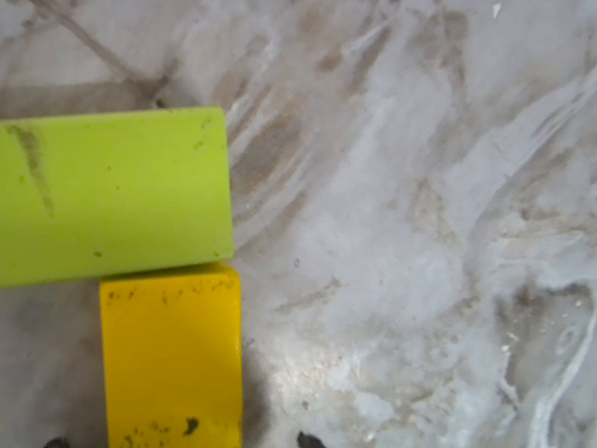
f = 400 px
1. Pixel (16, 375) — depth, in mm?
roughly 80 millimetres
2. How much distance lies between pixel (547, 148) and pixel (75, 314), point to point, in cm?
roughly 13.6 centimetres
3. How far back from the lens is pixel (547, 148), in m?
roughly 0.138 metres
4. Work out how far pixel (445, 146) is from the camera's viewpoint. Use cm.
roughly 12.4 centimetres
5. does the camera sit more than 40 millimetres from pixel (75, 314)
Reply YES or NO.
YES
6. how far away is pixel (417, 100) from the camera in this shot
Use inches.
roughly 4.7 inches
